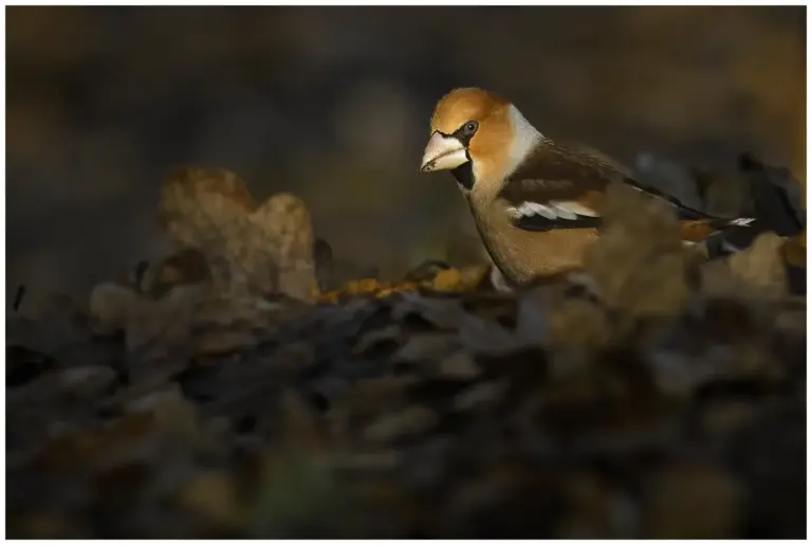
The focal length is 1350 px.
From where the picture was taken, the hawfinch is about 659 millimeters away.
From where the picture was taken, pixel (153,240) is about 682 millimeters away.
From where the picture was taken, pixel (567,67) is about 674 millimeters away.
From where the picture was taken, pixel (204,16) is about 676 millimeters away.
From where the picture was taken, pixel (309,36) is about 677 millimeters away.
